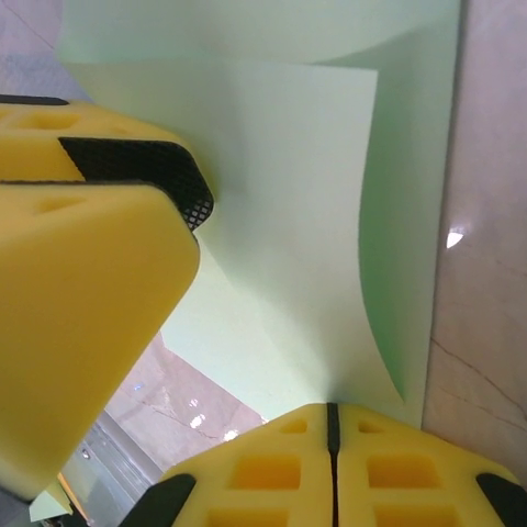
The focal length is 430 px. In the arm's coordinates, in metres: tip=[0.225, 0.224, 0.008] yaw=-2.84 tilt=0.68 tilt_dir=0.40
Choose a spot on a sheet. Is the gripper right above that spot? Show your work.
Sheet: pixel (291, 198)
Spot straight below the gripper: (341, 421)
Gap right in the picture ≈ -0.006 m
Gap up in the picture ≈ 0.051 m
Picture right, in the arm's axes = (cos(yaw), sin(yaw)) = (cos(-2.84), sin(-2.84)) = (-0.955, -0.297)
Picture up, in the arm's axes = (-sin(yaw), cos(yaw)) = (0.297, -0.955)
Move = gap right · picture right + gap up · picture up = -0.006 · (-0.955, -0.297) + 0.051 · (0.297, -0.955) = (0.021, -0.047) m
Goal = tip + move = (0.225, 0.224) + (0.021, -0.047) = (0.246, 0.177) m
Distance to move = √(0.021² + (-0.047)²) = 0.051 m
Lined up (within 0.02 m)? 0.051 ≥ 0.02, so no
